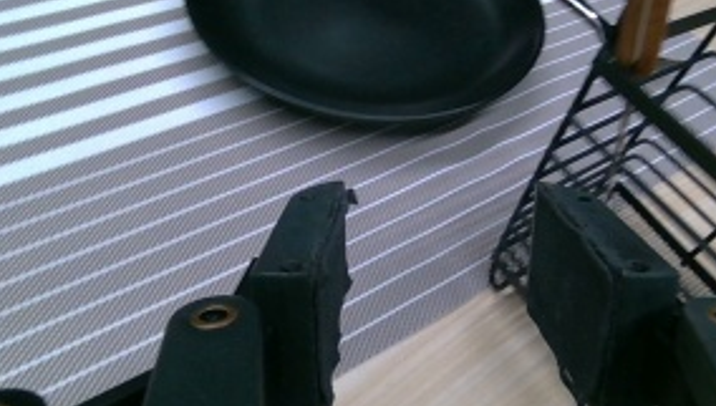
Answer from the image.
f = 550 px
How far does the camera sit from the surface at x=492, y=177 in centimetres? Approximately 28.2 cm.
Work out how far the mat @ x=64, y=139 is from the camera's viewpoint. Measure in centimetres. Approximately 27.3 cm.
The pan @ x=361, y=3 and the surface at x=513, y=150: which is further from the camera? The pan @ x=361, y=3.
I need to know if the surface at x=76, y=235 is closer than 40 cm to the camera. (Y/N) Y.
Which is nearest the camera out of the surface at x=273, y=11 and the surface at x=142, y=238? The surface at x=142, y=238.
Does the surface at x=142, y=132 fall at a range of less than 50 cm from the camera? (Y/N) Y.
